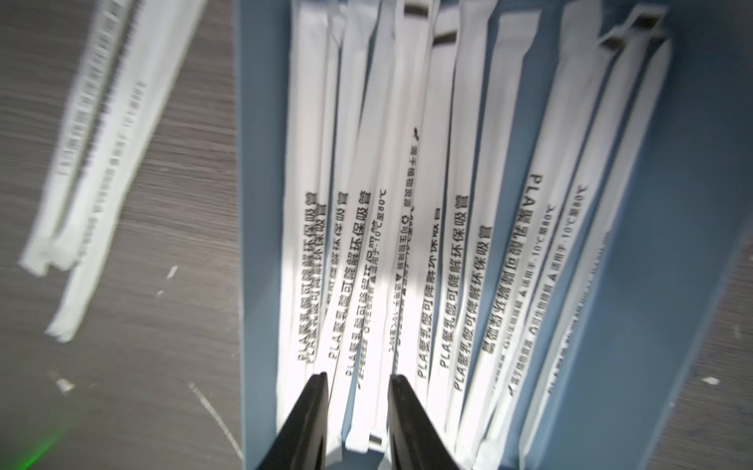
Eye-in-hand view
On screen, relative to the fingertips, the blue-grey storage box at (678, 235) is higher.
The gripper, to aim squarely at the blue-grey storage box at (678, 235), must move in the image up.
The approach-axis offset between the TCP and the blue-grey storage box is 38 millimeters.
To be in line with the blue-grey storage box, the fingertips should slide 132 millimeters right.
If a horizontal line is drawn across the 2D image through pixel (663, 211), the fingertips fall below it.
